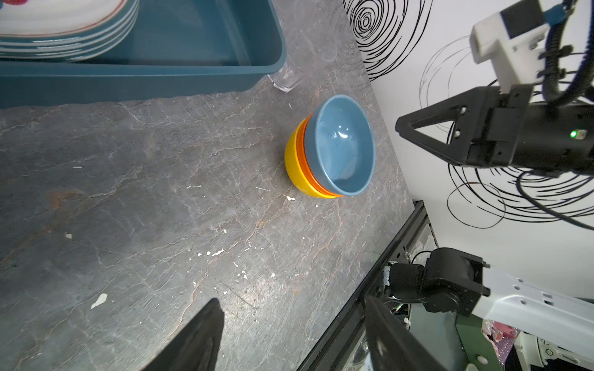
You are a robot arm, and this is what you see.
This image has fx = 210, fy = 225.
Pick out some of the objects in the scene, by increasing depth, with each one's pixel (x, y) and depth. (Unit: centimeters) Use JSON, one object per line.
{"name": "white plate", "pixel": [81, 53], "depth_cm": 16.2}
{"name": "blue plastic bin", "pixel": [174, 48], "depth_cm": 24.2}
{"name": "orange bowl", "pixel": [302, 158], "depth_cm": 25.0}
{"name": "yellow bowl", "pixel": [296, 174], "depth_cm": 27.2}
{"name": "blue bowl", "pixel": [339, 146], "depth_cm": 28.9}
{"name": "clear glass", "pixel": [310, 33], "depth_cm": 43.3}

